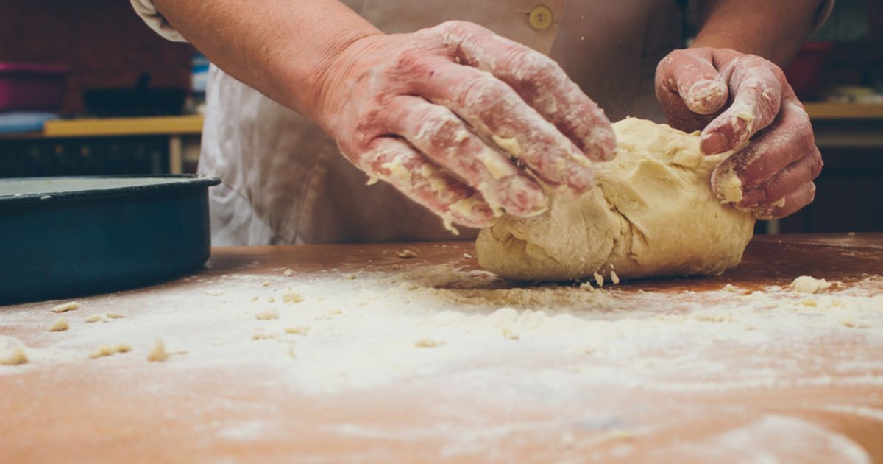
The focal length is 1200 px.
Prompt: In the real world, how long is the dough at pixel x=627, y=218 in inches? Tell me briefly.
Response: Somewhere around 6 inches.

